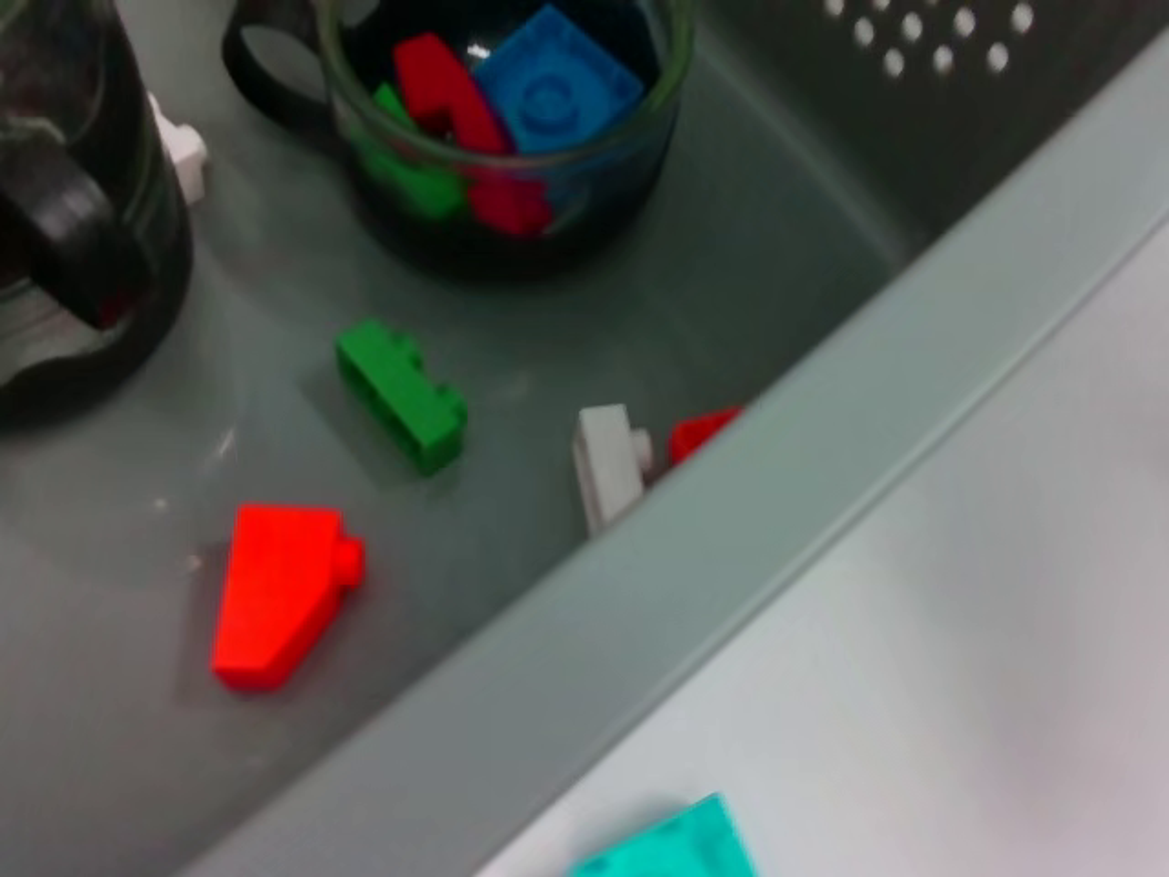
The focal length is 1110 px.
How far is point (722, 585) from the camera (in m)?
0.073
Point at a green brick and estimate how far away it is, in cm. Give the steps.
Pixel: (402, 391)
Edge pixels: (353, 326), (457, 454)
Span in the image = sqrt((457 - 353)^2 + (454 - 326)^2) = 165 px
Physical span ≈ 3.2 cm
Depth = focal length * physical span / span in the image = 1110 * 3.2 / 165 = 21.5 cm
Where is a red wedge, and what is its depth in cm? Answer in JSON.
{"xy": [280, 592], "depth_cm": 19.4}
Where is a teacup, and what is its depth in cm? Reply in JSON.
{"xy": [499, 130], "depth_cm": 22.5}
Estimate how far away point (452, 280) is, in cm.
24.1
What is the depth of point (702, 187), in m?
0.256
